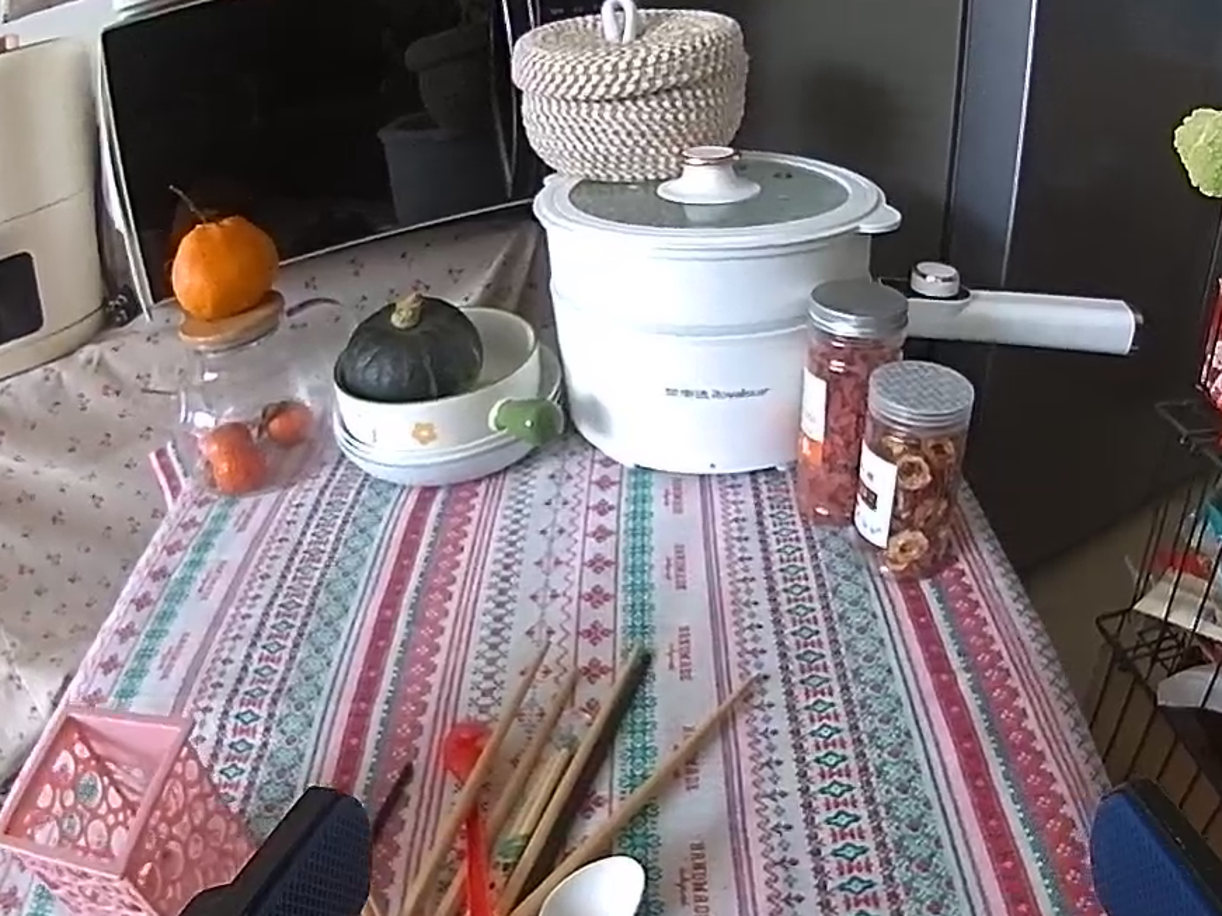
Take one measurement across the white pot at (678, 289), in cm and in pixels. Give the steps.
True span: about 21.3 cm
Opposite edges: (706, 148), (759, 468)
Apparent span = sqrt((759 - 706)^2 + (468 - 148)^2) = 324 px
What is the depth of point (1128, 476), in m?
0.98
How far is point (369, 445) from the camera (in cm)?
54.1
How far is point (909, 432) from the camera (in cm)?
44.3
